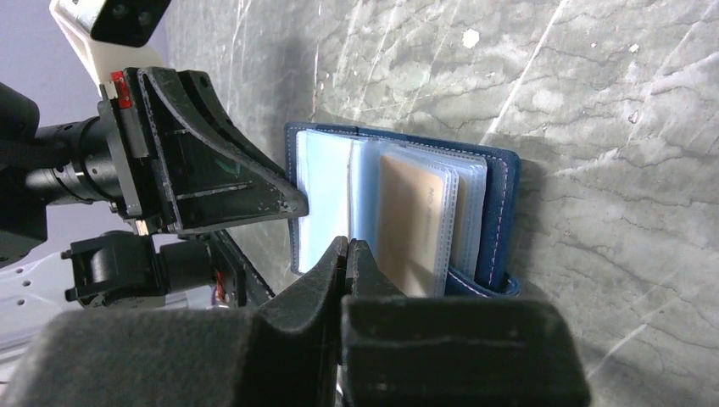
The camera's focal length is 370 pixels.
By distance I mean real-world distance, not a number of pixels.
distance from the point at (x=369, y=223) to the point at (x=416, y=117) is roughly 55 millimeters
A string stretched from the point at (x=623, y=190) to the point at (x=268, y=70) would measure 260 millimeters.
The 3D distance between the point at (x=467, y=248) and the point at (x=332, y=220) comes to 99 millimeters.
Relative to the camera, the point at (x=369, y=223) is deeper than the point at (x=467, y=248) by 45 millimeters.
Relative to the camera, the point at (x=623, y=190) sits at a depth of 104 millimeters.
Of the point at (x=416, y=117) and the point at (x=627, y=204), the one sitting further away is the point at (x=416, y=117).
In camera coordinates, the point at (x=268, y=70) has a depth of 290 millimeters.
